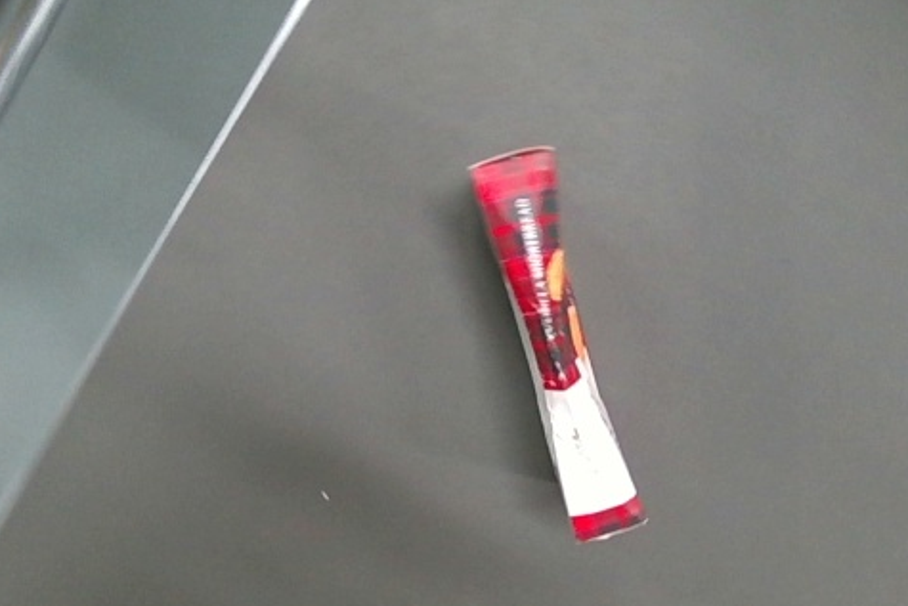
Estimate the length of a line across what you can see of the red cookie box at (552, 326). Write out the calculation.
True span ≈ 21.1 cm
Edge pixels: (509, 153), (605, 537)
Apparent span = √((605 − 509)² + (537 − 153)²) = 396 px
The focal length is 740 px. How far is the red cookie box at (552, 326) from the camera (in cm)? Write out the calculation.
Depth = focal length × true span / apparent span = 740 × 21.1 / 396 = 39.4 cm
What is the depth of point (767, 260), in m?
0.48
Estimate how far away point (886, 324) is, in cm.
49.1
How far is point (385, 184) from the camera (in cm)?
47.0
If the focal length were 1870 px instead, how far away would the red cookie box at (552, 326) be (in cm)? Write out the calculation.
Depth = focal length × true span / apparent span = 1870 × 21.1 / 396 = 99.6 cm
